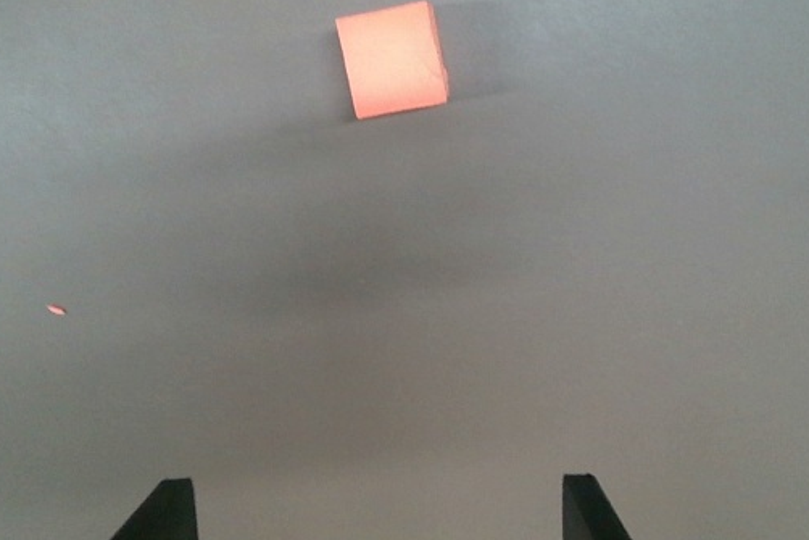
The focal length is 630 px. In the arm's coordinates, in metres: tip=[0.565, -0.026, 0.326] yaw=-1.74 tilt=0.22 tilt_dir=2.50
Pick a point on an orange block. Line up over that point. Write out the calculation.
Orange block: pixel (390, 45)
Spot straight below the gripper: (447, 201)
Gap right in the image: about -0.034 m
Gap up in the image: about 0.113 m
Image right, in the arm's axes = (cos(yaw), sin(yaw)) = (cos(-1.74), sin(-1.74)) = (-0.168, -0.986)
Image up, in the arm's axes = (-sin(yaw), cos(yaw)) = (0.986, -0.168)
Move = gap right * image right + gap up * image up = -0.034 * (-0.168, -0.986) + 0.113 * (0.986, -0.168) = (0.117, 0.015) m
Target = tip + move = (0.565, -0.026) + (0.117, 0.015) = (0.682, -0.011) m
Distance to move = sqrt(0.117^2 + 0.015^2) = 0.118 m
Lined up to begin with (within 0.02 m)? 0.118 >= 0.02, so no
